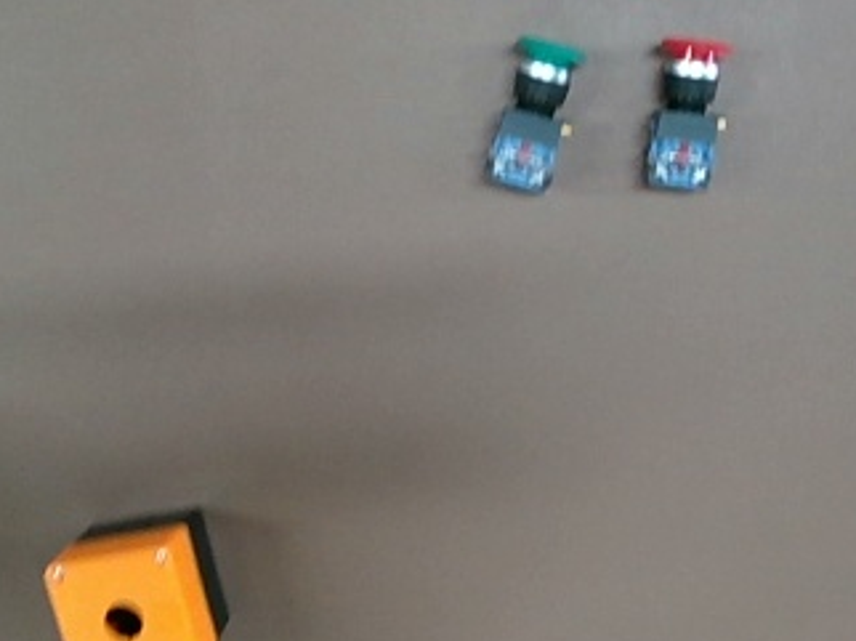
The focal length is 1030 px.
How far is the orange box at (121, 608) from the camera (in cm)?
55.6
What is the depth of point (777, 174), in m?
0.58
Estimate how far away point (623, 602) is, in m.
0.64
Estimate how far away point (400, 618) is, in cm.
64.0
